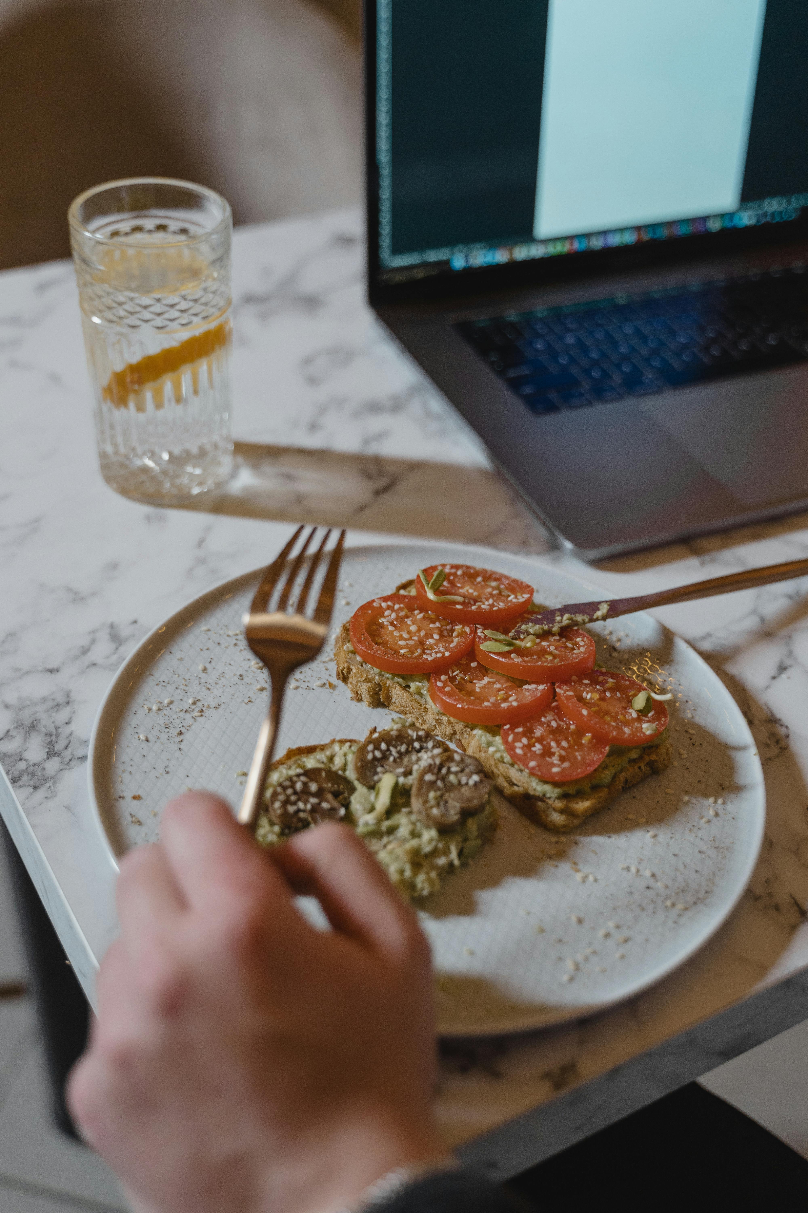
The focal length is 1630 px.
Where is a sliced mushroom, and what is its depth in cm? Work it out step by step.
Pixel: (394, 753)
Edges: (354, 765), (440, 739)
Span in pixels = √((440 - 354)² + (765 - 739)²) = 90 px
Real span ≈ 3.2 cm
Depth = focal length × real span / span in pixels = 1630 × 3.2 / 90 = 58.0 cm
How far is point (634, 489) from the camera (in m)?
0.731
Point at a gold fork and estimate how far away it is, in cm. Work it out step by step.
Pixel: (285, 645)
Edges: (246, 825), (314, 526)
Span in pixels = √((314 - 246)² + (825 - 526)²) = 307 px
Real span ≈ 11.3 cm
Depth = focal length × real span / span in pixels = 1630 × 11.3 / 307 = 60.0 cm
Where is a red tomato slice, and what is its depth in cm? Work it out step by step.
Pixel: (485, 695)
Edges: (429, 685), (549, 702)
Span in pixels = √((549 - 429)² + (702 - 685)²) = 121 px
Real span ≈ 4.5 cm
Depth = focal length × real span / span in pixels = 1630 × 4.5 / 121 = 60.6 cm
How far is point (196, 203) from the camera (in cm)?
72.6
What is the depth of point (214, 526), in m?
0.730
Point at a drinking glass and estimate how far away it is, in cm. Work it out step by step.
Pixel: (158, 332)
Edges: (145, 177), (170, 502)
Span in pixels = √((170 - 145)² + (502 - 177)²) = 326 px
Real span ≈ 14.3 cm
Depth = focal length × real span / span in pixels = 1630 × 14.3 / 326 = 71.5 cm
